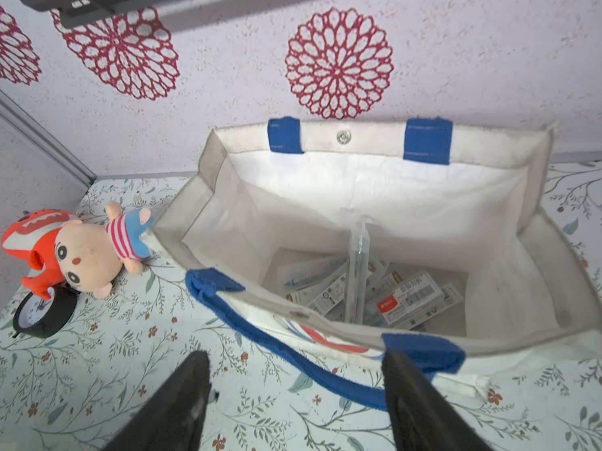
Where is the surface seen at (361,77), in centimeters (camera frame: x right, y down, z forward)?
(9.6, -22.4, 42.9)

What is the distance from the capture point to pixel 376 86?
436mm

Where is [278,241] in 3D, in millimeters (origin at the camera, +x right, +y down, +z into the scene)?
(-37, 23, 443)

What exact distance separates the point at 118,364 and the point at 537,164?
577mm

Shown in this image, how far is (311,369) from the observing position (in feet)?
0.97

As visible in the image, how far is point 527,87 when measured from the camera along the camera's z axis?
0.40 meters

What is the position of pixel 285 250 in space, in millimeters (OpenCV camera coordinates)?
(-27, 38, 456)

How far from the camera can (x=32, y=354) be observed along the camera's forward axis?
488 mm

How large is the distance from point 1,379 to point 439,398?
2.380ft

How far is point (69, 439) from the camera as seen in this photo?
1.302 feet

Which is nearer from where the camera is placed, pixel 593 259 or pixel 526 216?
pixel 526 216

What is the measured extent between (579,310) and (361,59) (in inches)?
15.26

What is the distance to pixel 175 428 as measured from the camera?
70 mm

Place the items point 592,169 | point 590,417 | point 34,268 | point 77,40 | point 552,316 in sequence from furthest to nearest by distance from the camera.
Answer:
point 34,268
point 77,40
point 592,169
point 590,417
point 552,316

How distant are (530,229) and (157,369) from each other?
0.48 metres

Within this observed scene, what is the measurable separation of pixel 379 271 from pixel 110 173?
2.569 feet

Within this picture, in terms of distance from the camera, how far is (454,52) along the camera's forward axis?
1.242 feet

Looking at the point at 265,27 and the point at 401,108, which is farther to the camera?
the point at 401,108

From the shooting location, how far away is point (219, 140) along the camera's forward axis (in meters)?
0.30

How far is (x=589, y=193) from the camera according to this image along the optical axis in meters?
0.40

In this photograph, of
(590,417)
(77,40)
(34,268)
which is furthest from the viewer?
(34,268)

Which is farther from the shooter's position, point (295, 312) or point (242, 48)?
point (242, 48)
